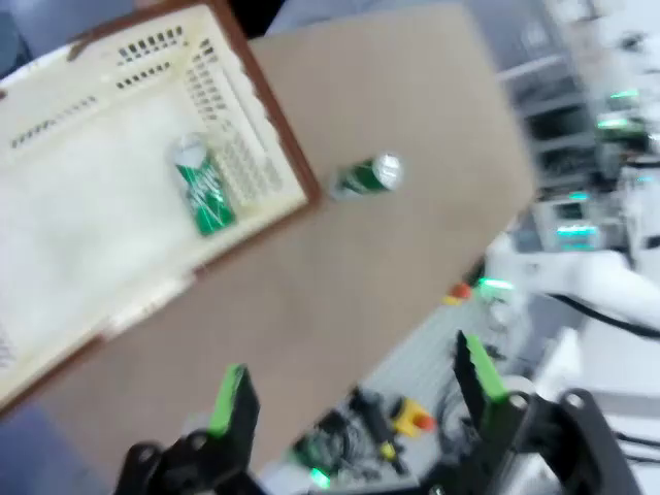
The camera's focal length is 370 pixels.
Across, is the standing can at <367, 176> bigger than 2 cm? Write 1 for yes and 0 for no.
1
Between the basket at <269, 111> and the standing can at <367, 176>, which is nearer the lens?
the basket
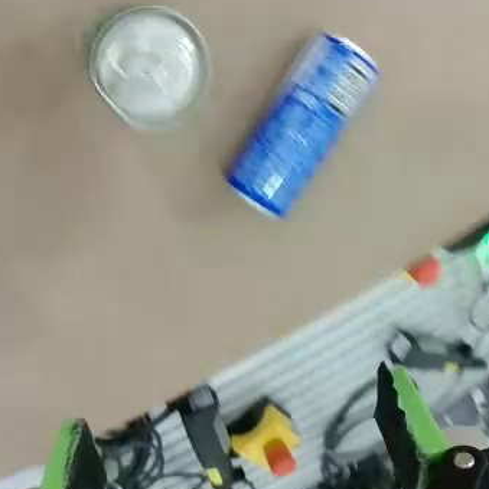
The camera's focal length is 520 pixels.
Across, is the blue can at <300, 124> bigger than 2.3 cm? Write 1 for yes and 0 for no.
1
